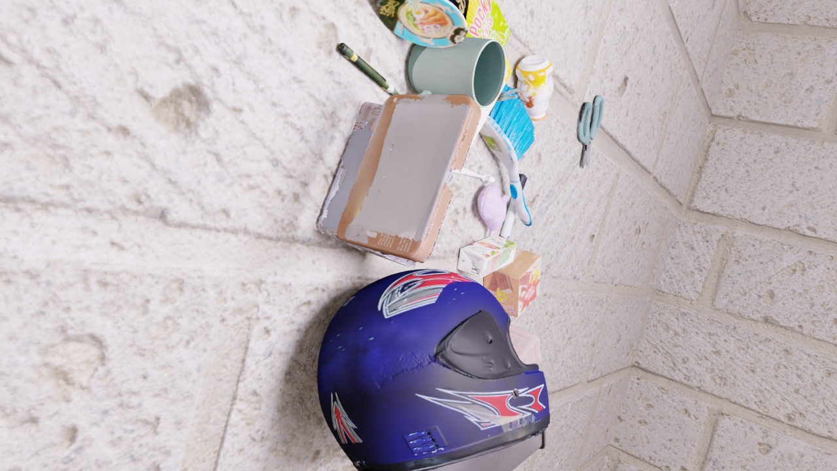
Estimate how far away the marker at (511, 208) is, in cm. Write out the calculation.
Edges: (523, 174), (504, 238)
Real size across the view ≈ 12.8 cm
Size in the image = sqrt((523 - 504)^2 + (238 - 174)^2) = 67 px
Focal length ≈ 600 px
Depth = focal length * real size / size in the image = 600 * 12.8 / 67 = 114.6 cm
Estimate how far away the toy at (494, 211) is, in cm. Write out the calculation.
Edges: (492, 182), (492, 234)
Real size across the view ≈ 9.2 cm
Size in the image = 234 - 182 = 52 px
Depth = focal length * real size / size in the image = 600 * 9.2 / 52 = 106.2 cm
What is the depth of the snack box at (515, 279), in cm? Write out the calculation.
Edges: (494, 296), (541, 256)
Real size across the view ≈ 11.8 cm
Size in the image = sqrt((541 - 494)^2 + (296 - 256)^2) = 62 px
Depth = focal length * real size / size in the image = 600 * 11.8 / 62 = 114.2 cm
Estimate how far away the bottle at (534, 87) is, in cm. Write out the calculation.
Edges: (533, 55), (535, 120)
Real size across the view ≈ 11.4 cm
Size in the image = sqrt((535 - 533)^2 + (120 - 55)^2) = 65 px
Depth = focal length * real size / size in the image = 600 * 11.4 / 65 = 105.2 cm
